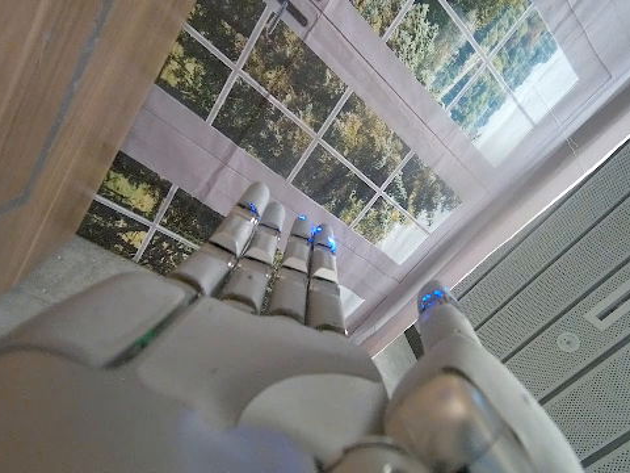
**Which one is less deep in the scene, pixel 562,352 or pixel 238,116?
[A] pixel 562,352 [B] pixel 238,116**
B

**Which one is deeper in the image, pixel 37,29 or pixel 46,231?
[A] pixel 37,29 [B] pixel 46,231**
B

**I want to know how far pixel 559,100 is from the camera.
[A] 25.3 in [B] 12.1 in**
A

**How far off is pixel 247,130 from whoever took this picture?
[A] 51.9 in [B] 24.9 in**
B

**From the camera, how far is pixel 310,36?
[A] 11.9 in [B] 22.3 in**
B

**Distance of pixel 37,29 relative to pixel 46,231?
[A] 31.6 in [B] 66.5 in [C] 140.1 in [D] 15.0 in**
D

